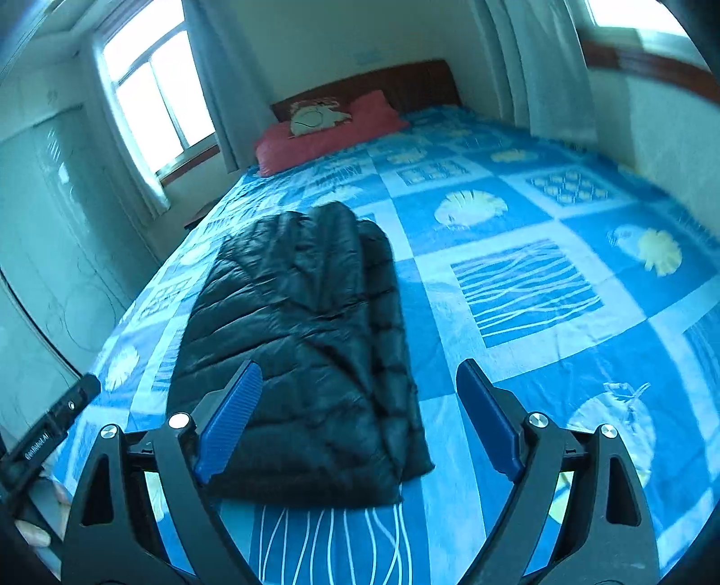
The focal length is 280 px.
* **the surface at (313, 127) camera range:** 49.2 inches
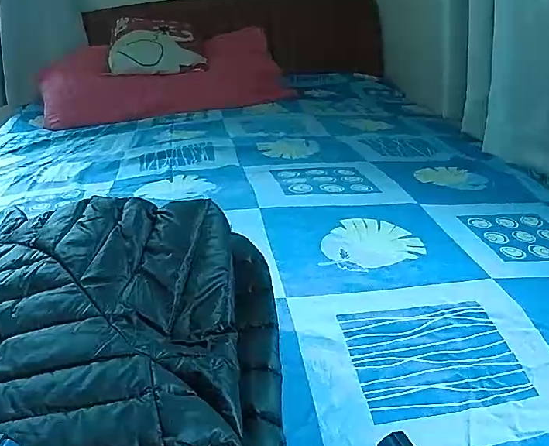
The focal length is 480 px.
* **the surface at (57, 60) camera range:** 65.3 inches
